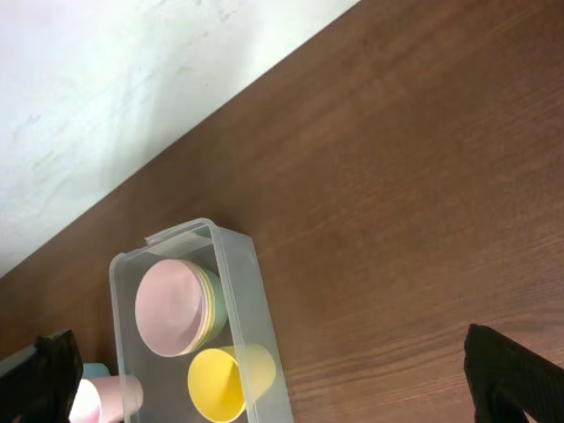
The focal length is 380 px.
### The container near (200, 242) is how far from the camera in meters? Digits only.
0.498

### How far off is the yellow cup from the fingertips in each gripper direction in meters? Digits only. Use signs: + is right and up and forward.
(-0.053, -0.278, 0.220)

### How big is the sideways gap from the hand to the container, and which way in meters? Digits only. Positive means right.
-0.085

